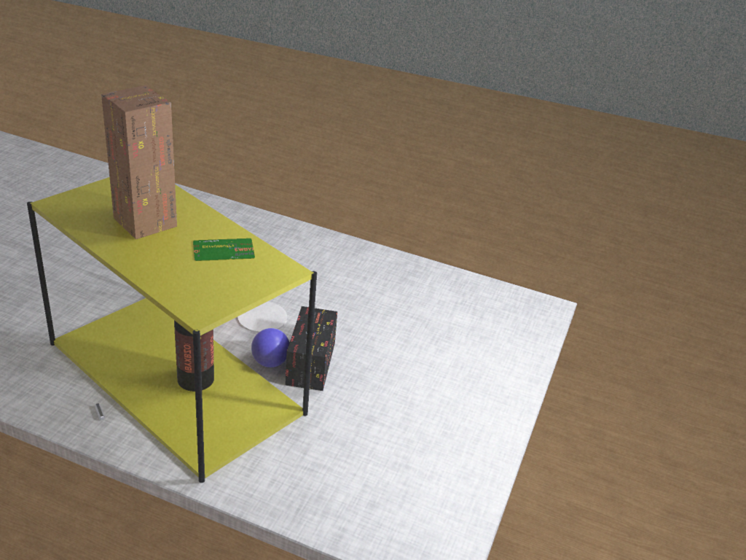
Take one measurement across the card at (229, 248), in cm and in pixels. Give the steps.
Physical span ≈ 8.5 cm
Endpoints: (194, 250), (253, 248)
Apparent span = √((253 - 194)² + (250 - 248)²) = 59 px
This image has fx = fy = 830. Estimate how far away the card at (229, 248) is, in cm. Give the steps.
Distance = focal length · physical span / apparent span = 830 · 8.5 / 59 = 119.6 cm
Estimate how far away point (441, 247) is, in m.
3.239
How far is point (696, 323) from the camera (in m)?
2.980
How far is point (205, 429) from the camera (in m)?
1.280
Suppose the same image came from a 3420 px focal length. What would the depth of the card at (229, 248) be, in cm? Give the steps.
Distance = focal length · physical span / apparent span = 3420 · 8.5 / 59 = 492.7 cm
